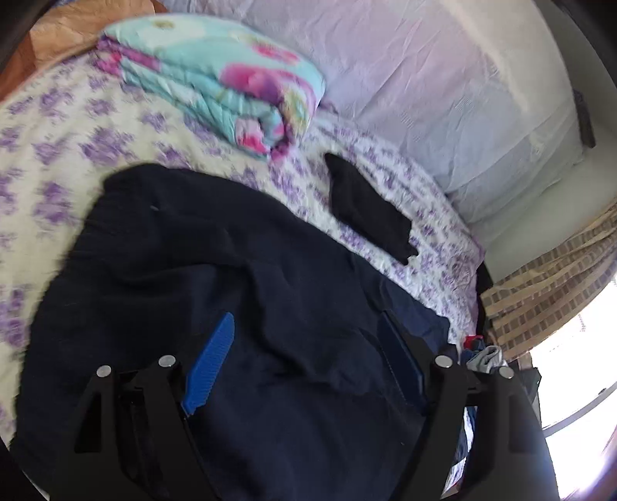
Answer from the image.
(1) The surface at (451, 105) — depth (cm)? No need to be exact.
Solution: It's roughly 54 cm from the lens.
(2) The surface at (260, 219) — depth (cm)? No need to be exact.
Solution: It's roughly 25 cm from the lens.
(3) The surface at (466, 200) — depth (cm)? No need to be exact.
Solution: It's roughly 78 cm from the lens.
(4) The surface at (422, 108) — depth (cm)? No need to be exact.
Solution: It's roughly 58 cm from the lens.
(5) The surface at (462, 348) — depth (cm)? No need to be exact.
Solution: It's roughly 60 cm from the lens.
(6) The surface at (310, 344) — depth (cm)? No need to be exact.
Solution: It's roughly 22 cm from the lens.
